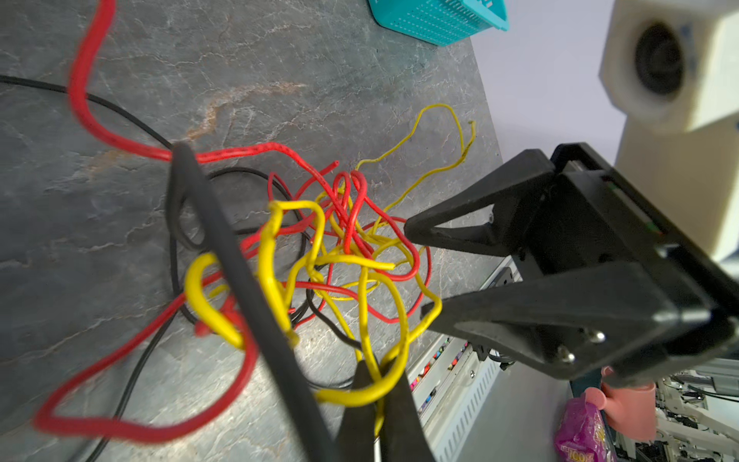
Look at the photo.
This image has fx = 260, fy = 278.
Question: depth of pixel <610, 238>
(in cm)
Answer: about 10.4 cm

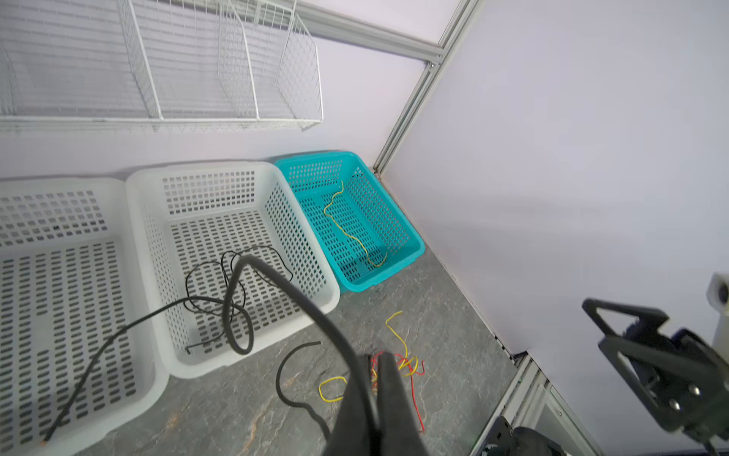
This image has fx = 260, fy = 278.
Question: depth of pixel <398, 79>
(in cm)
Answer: about 70.8 cm

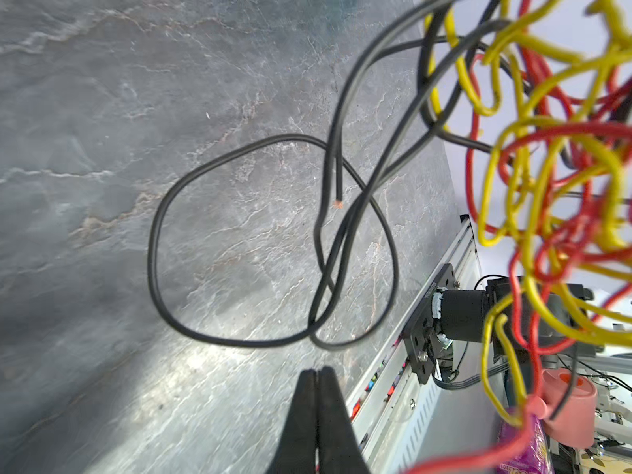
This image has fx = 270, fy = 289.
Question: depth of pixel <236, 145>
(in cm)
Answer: about 17.0 cm

